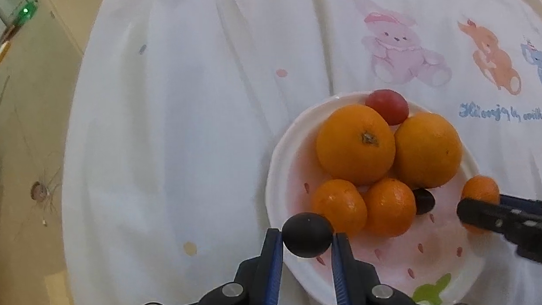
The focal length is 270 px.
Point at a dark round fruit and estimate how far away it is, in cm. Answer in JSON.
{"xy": [307, 233], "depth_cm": 11.8}
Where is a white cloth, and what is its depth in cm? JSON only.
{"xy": [246, 8], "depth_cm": 26.3}
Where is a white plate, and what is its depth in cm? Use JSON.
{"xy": [436, 247], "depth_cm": 20.9}
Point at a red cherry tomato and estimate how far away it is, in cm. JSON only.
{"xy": [387, 103], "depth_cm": 21.1}
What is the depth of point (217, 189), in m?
0.189
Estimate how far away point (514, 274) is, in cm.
19.8
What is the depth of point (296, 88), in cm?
23.9
